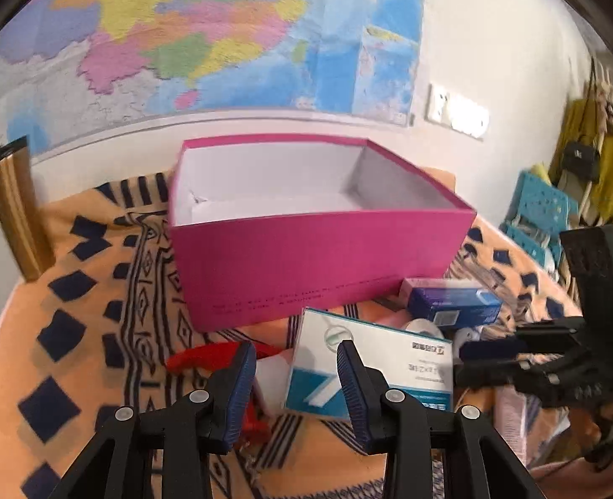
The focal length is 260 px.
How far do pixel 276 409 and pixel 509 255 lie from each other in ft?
1.63

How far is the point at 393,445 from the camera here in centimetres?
5.2

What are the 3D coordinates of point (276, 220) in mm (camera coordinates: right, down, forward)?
(-19, -19, 165)

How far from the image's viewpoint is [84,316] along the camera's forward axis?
7.25 inches

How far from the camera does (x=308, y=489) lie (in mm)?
109

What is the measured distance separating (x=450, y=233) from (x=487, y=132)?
556 mm

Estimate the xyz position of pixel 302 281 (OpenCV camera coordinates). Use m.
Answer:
(-0.003, 0.026, 0.209)

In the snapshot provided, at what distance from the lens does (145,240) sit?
11.98 inches

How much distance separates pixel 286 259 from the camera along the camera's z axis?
18.9 centimetres

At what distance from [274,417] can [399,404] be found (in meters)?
0.11

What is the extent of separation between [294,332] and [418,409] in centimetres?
16.4

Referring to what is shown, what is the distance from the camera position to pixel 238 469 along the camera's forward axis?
115mm

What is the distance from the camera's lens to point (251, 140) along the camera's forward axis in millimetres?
354

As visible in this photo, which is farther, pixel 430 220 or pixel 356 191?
pixel 356 191

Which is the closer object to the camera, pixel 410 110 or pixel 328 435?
pixel 328 435

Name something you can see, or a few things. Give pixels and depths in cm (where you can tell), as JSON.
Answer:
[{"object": "blue box", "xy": [451, 304], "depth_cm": 21.1}, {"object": "teal-and-white box", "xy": [373, 363]}, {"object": "pink box", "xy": [321, 241], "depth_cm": 18.9}, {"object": "patterned cloth", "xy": [85, 304], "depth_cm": 19.8}]

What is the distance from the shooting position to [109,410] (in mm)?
122

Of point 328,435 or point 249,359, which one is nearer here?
point 249,359
